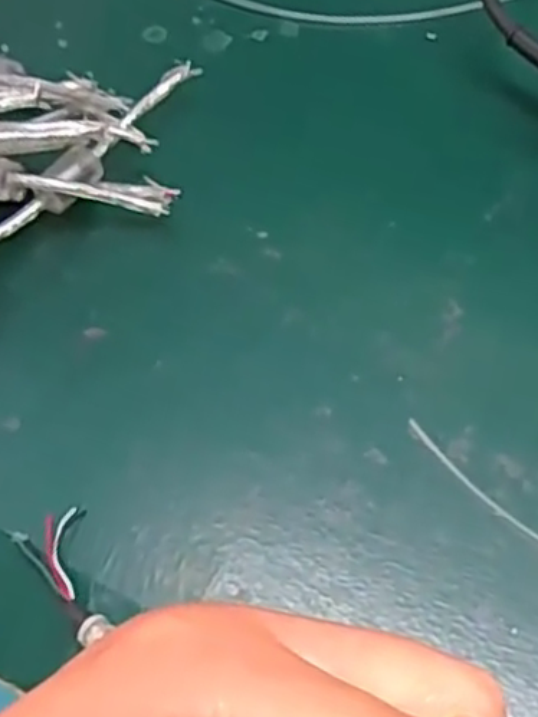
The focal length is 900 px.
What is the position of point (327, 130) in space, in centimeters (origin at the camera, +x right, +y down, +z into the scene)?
(2.5, -9.7, 38.1)

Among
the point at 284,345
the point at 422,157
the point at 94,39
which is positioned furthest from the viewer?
the point at 94,39

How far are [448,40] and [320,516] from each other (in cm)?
22.8

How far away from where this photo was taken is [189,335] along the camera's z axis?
0.335m

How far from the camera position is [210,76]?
397mm

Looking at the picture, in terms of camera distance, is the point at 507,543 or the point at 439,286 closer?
the point at 507,543

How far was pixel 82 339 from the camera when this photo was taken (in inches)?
13.30

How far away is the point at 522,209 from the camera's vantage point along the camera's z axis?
35.6 cm

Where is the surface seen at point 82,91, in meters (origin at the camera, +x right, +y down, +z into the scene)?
(-0.075, -0.108, 0.364)

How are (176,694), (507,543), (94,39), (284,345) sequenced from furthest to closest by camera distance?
1. (94,39)
2. (284,345)
3. (507,543)
4. (176,694)

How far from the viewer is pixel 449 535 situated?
0.293m

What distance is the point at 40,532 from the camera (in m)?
0.299

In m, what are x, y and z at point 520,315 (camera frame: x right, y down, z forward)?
(0.093, -0.016, 0.332)

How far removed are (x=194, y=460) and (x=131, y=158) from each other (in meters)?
0.132

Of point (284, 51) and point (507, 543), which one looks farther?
point (284, 51)

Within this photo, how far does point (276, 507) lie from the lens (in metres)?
0.300

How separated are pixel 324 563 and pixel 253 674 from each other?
161mm

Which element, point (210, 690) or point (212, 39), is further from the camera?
point (212, 39)

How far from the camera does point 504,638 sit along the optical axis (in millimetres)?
277

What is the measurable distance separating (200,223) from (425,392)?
0.112m

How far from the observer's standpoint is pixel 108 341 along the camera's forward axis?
1.106 feet

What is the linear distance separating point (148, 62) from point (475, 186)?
15.8 centimetres

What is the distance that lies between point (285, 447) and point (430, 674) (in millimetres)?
170
